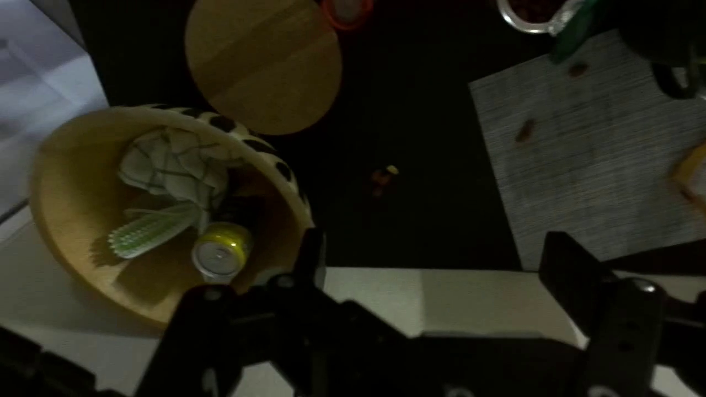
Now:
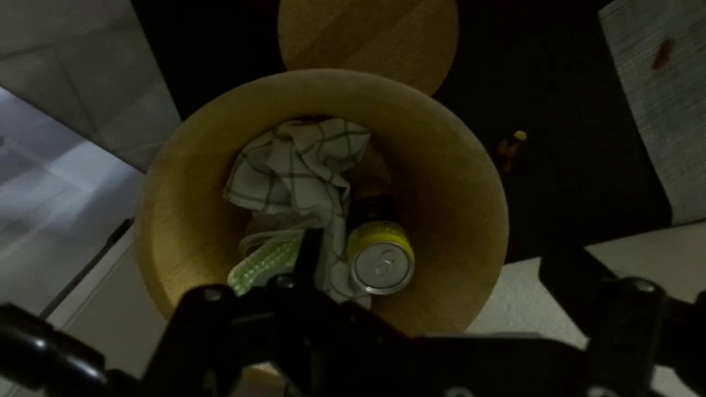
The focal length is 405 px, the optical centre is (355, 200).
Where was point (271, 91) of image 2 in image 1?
[127, 118]
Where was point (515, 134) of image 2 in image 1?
[388, 168]
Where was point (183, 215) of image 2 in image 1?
[74, 184]
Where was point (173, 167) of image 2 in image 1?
[55, 154]
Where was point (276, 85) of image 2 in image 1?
[128, 115]
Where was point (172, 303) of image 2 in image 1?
[58, 247]
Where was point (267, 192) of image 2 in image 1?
[150, 177]
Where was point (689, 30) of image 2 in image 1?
[552, 115]
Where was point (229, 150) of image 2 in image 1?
[119, 141]
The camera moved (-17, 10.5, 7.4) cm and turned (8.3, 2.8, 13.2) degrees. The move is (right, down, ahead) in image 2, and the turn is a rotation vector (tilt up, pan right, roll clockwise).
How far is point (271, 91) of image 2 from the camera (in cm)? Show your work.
Same point in image 1: (127, 118)
Lens distortion: small
Corrected for the turn = (127, 118) rotated by (-8.3, -2.8, -13.2) degrees = (96, 233)
Shift in x = 96 − 271 = -175 px
Pixels from centre = 96 − 355 = -259 px
Depth = (focal length × move right − pixels from centre × move ahead) ÷ shift = (405 × (-17) − (-259) × 7.4) ÷ (-175) = (-6885 − (-1916.6)) ÷ (-175) = -4968.4 ÷ (-175) = 28.4 cm
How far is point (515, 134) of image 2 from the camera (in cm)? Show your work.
Same point in image 1: (388, 168)
Lens distortion: small
Corrected for the turn = (388, 168) rotated by (-8.3, -2.8, -13.2) degrees = (367, 222)
Shift in x = 367 − 515 = -148 px
Pixels from centre = 367 − 355 = 12 px
Depth = (focal length × move right − pixels from centre × move ahead) ÷ shift = (405 × (-17) − 12 × 7.4) ÷ (-148) = (-6885 − 88.8) ÷ (-148) = -6973.8 ÷ (-148) = 47.1 cm
